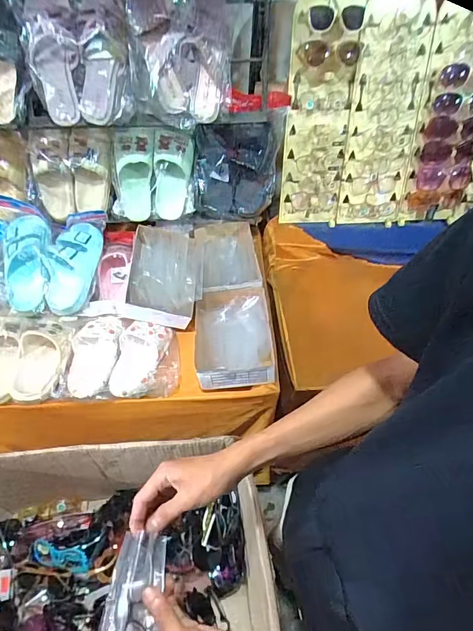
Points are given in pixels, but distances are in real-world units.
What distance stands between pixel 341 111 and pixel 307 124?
8.8 cm

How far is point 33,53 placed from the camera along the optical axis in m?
0.775

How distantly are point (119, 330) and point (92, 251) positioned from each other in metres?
0.230

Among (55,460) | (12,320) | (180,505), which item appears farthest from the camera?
(12,320)

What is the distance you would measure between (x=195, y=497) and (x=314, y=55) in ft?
3.175

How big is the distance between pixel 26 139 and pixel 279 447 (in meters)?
0.882

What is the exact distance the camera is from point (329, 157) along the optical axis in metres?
1.031

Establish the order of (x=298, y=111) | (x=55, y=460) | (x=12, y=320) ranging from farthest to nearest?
(x=298, y=111), (x=12, y=320), (x=55, y=460)

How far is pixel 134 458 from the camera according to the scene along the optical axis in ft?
2.334

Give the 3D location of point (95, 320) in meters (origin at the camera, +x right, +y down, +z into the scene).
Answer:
(-0.326, 0.013, 0.897)

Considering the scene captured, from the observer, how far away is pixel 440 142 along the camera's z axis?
1.035 m

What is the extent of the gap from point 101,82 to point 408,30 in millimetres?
678

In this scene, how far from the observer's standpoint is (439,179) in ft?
3.542

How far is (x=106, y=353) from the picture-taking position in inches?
33.03

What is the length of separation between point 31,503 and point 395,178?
1172 millimetres

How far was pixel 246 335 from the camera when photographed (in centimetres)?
86.6

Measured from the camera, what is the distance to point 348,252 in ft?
3.667

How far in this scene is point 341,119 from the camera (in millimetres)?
1000

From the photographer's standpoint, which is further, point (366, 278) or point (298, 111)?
point (366, 278)

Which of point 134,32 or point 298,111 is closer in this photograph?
point 134,32

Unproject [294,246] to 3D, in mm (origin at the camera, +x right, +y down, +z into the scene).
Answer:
(157, -184, 1083)

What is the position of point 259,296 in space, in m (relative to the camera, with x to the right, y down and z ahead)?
(0.054, -0.043, 0.931)

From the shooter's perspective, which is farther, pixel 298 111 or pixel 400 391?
pixel 298 111
